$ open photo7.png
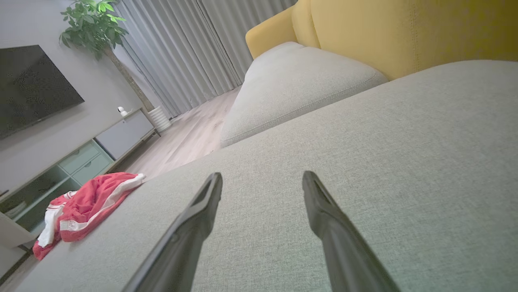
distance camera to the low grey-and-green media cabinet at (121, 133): 242 cm.
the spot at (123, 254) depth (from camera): 29 cm.
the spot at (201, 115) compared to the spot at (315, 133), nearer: The spot at (315, 133).
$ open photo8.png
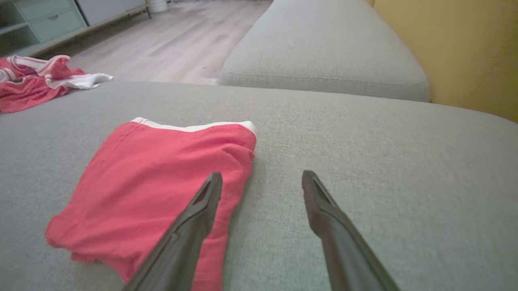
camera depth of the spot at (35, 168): 25 cm.
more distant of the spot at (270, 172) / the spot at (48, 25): The spot at (48, 25).
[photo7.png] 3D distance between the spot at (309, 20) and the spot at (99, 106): 285 cm.
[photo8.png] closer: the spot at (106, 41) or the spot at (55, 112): The spot at (55, 112).
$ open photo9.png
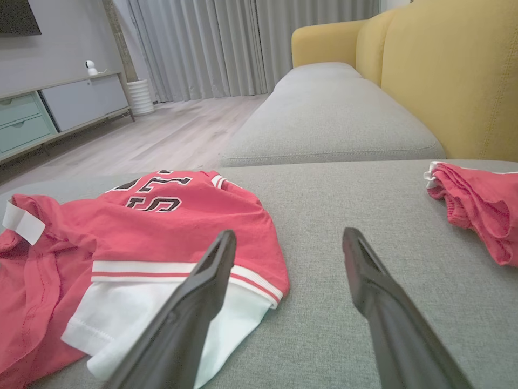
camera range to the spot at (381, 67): 147 cm.
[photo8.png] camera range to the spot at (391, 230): 18 cm.
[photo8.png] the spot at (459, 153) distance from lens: 24 cm.
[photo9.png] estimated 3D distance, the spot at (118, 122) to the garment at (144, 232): 338 cm.
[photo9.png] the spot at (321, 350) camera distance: 17 cm.
